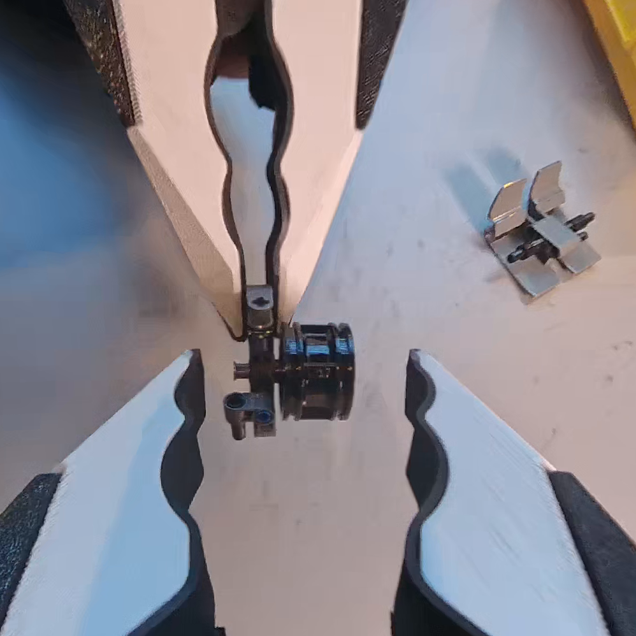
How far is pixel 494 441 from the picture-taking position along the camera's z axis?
97mm

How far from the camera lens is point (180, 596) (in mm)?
63

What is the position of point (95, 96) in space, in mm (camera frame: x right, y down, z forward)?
(-101, -95, 254)

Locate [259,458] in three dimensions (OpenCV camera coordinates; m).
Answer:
(-0.023, 0.058, 0.195)

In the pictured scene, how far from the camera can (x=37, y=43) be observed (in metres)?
0.26

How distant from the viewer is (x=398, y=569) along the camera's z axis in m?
0.19

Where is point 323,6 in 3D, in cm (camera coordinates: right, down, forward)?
(0.1, -7.8, 15.1)

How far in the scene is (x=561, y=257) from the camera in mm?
269

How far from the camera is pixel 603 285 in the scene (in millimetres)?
284

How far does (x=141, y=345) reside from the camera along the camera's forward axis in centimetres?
20.5

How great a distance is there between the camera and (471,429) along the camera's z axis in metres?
0.10

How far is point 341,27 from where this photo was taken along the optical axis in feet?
0.50
